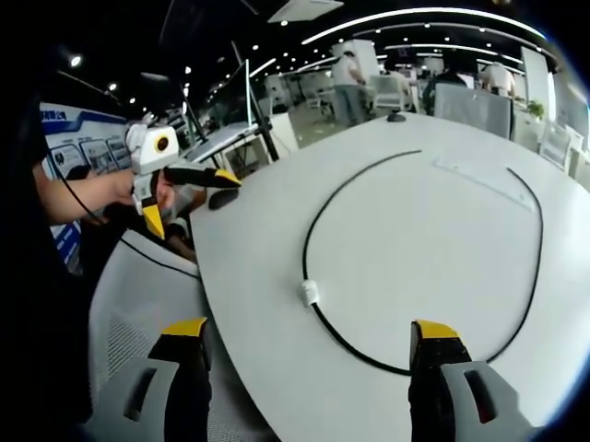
- range to the spot at (x=268, y=301) (centimeters): 25.1
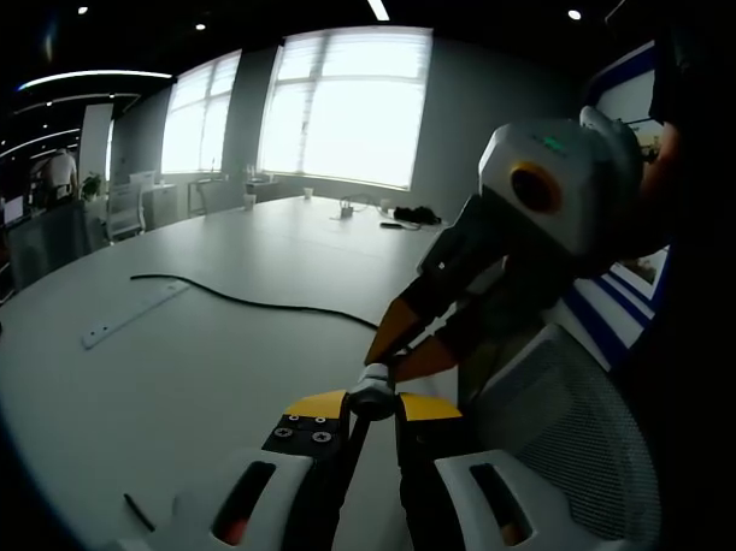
- range to the spot at (x=307, y=409) (centimeters): 9.0
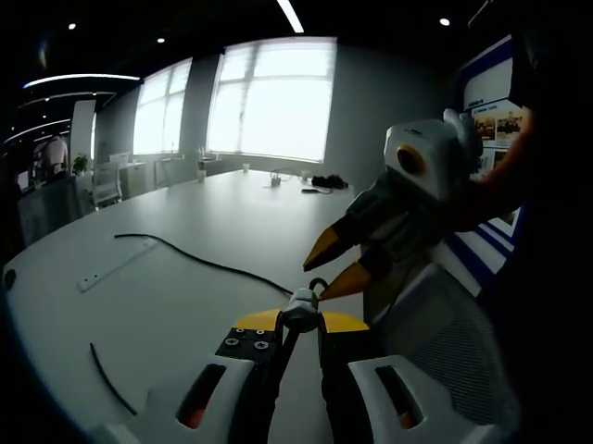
- range to the spot at (x=131, y=221) (centimeters): 55.7
